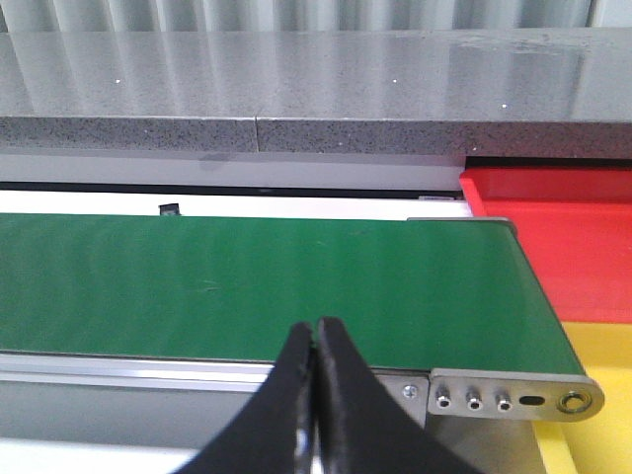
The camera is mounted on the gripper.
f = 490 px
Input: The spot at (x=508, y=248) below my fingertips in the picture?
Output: No.
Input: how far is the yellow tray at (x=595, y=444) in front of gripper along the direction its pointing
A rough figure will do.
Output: Something like 12cm.
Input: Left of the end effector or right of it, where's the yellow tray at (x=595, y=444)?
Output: Easy: right.
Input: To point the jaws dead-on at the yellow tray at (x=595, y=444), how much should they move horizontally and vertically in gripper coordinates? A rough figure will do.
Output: Move 16cm to the right and 14cm down.
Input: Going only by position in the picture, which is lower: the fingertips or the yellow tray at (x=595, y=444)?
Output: The yellow tray at (x=595, y=444) is lower in the picture.
